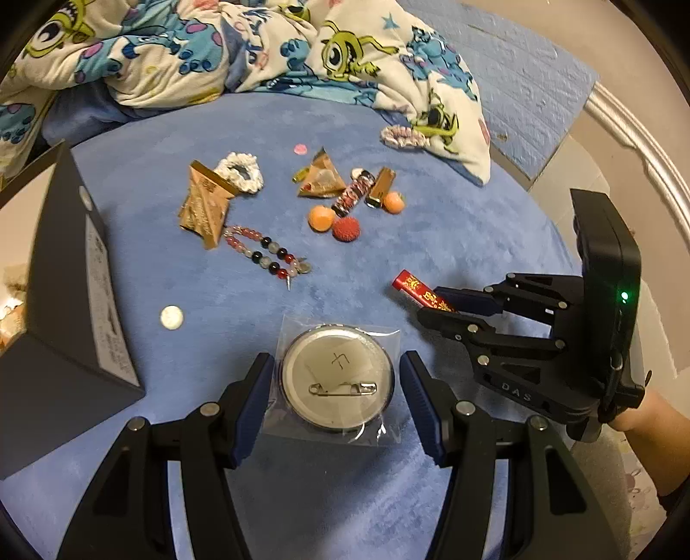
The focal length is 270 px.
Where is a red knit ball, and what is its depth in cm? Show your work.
Pixel: (346, 228)
Edges: (332, 232), (359, 226)
Apparent size = √((359 − 332)² + (232 − 226)²) = 28 px
Real size ≈ 2.7 cm
Distance = focal length × real size ÷ apparent size = 270 × 2.7 ÷ 28 = 26.0 cm
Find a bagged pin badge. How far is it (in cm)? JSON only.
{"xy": [337, 378], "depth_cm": 11.1}
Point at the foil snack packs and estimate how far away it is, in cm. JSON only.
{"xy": [206, 207], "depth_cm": 20.2}
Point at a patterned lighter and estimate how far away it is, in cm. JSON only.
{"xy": [355, 196], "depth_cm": 27.3}
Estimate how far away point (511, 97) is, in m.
0.437
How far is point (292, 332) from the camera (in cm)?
12.4
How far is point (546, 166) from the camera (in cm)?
44.8
